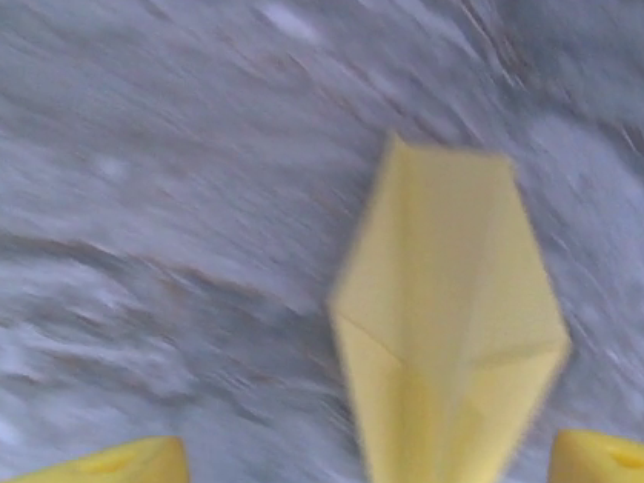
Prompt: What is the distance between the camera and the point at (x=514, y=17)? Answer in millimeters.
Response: 326 mm

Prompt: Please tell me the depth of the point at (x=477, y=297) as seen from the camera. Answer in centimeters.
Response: 26.8 cm

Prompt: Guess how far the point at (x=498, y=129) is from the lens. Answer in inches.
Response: 12.2 in

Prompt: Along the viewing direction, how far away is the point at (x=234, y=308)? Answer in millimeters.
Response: 269 mm

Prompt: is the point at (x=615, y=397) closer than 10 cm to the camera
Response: no

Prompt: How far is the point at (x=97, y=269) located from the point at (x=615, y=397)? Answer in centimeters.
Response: 24.8 cm

